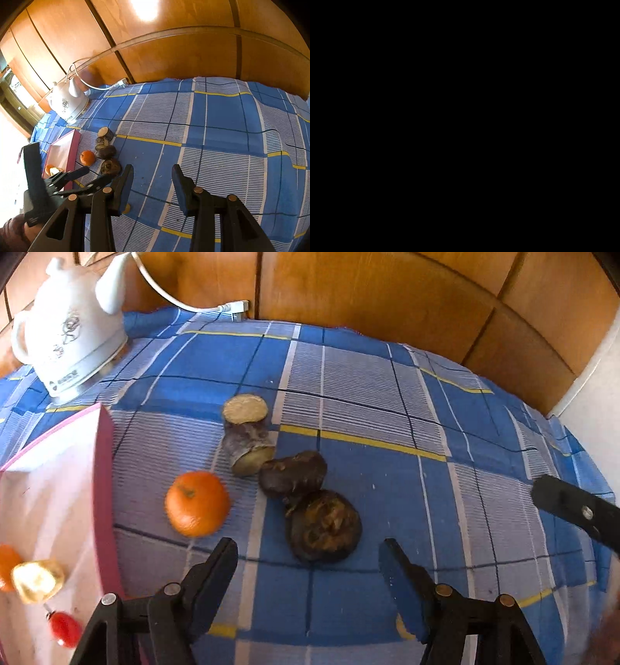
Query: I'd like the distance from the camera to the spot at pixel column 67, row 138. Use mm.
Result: 356 mm.
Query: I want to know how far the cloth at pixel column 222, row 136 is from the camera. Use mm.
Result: 203 mm.
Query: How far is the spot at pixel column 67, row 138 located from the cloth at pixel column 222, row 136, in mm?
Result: 473 mm.
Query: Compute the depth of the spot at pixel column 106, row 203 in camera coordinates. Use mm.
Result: 63 mm.
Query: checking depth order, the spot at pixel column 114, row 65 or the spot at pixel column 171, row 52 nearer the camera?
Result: The spot at pixel column 171, row 52.
